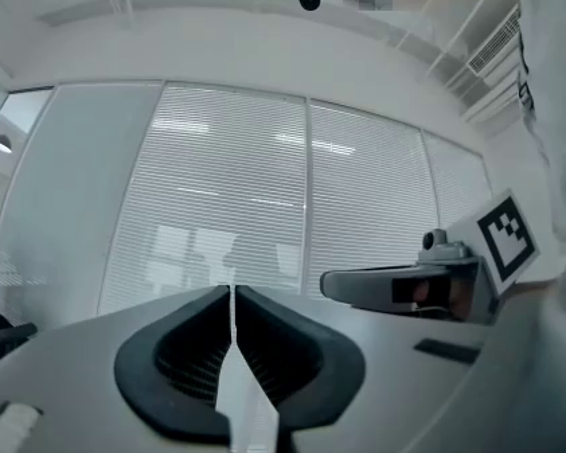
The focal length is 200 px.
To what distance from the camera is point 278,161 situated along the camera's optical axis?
49.08 inches

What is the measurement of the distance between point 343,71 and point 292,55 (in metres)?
0.482

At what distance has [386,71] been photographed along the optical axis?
5.542 ft

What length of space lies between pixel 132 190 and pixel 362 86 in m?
2.005

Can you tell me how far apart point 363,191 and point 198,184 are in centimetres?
107.8

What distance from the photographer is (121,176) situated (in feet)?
3.114

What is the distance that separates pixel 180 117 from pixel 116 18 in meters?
1.853

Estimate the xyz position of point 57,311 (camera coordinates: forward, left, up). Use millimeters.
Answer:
(726, 1273, -604)

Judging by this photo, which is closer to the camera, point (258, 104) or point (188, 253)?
point (188, 253)

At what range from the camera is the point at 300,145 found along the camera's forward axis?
1306 mm

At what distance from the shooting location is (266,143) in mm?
1246

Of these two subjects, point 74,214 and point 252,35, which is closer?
point 74,214

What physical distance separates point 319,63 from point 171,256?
1.908m

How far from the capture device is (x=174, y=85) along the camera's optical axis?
1.119 meters

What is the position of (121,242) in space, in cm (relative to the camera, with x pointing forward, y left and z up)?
(91.7, 88.8, -12.8)

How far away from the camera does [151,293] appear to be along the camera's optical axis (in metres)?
0.937

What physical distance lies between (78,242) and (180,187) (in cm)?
73.3

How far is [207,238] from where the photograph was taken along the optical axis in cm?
106.3

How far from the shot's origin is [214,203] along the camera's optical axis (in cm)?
110.0

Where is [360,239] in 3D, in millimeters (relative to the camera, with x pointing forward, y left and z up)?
(1315, -491, -91)

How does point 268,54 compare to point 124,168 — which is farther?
point 268,54
